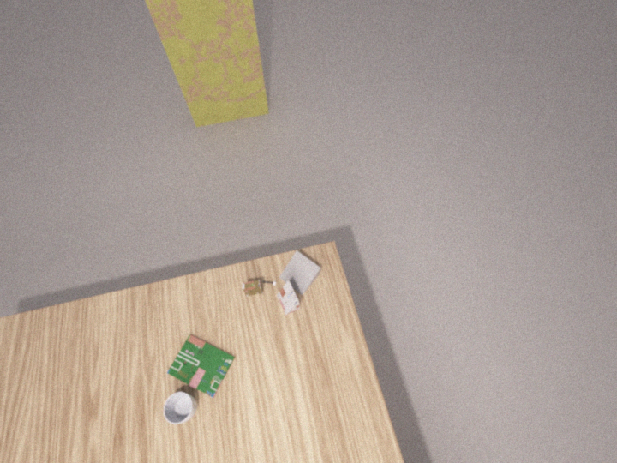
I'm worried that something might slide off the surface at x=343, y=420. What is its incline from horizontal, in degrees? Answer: 0 deg
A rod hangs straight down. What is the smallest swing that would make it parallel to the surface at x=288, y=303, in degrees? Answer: 29 deg
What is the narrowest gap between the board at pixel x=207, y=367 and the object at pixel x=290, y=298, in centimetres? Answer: 15.7 cm
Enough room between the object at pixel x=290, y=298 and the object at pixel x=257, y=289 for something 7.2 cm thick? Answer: no
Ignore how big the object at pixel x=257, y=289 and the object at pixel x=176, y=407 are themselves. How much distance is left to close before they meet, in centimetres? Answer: 25.6 cm
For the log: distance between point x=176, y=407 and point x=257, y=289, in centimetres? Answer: 31.9 cm
